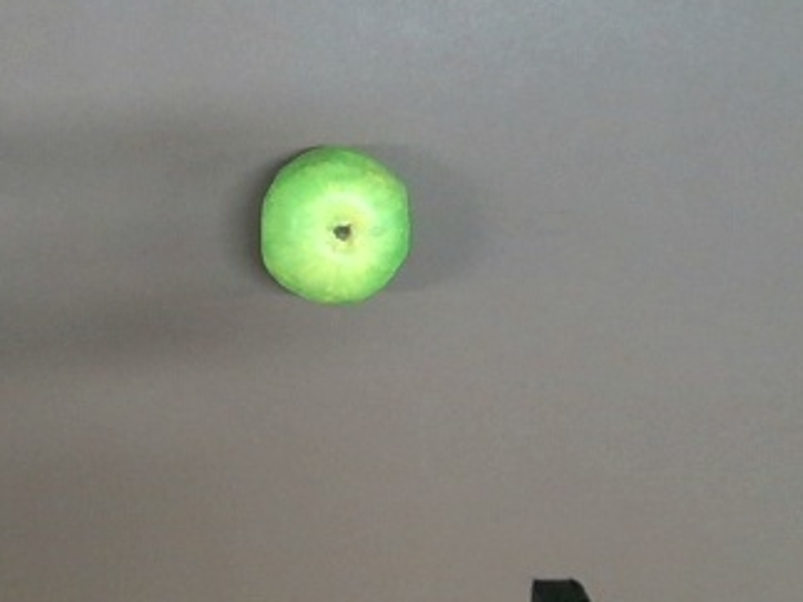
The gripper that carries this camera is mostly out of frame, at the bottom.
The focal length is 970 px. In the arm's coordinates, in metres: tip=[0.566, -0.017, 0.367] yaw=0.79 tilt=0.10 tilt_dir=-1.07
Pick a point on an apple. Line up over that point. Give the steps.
Apple: pixel (336, 210)
Going straight down, the gripper lands at: (299, 242)
Offset right in the picture ≈ 0.018 m
Offset up in the picture ≈ 0.015 m
Picture right, in the arm's axes = (cos(yaw), sin(yaw)) = (cos(0.79), sin(0.79)) = (0.704, 0.710)
Picture up, in the arm's axes = (-sin(yaw), cos(yaw)) = (-0.710, 0.704)
Move = offset right * picture right + offset up * picture up = 0.018 * (0.704, 0.710) + 0.015 * (-0.710, 0.704) = (0.002, 0.023) m
New position = tip + move = (0.566, -0.017) + (0.002, 0.023) = (0.568, 0.006) m
Length of the move = sqrt(0.002^2 + 0.023^2) = 0.023 m
Lined up to begin with (within 0.02 m)? 0.023 >= 0.02, so no
